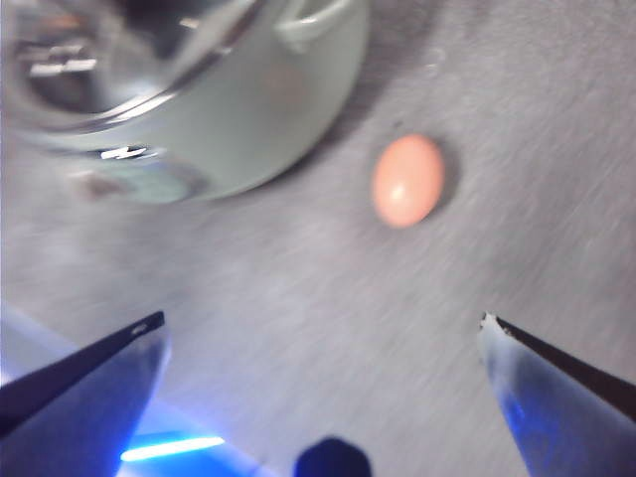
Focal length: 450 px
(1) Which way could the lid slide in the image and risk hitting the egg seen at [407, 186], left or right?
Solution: right
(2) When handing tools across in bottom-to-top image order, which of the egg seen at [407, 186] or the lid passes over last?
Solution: the lid
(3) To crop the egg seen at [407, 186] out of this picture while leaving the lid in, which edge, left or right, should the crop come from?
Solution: right
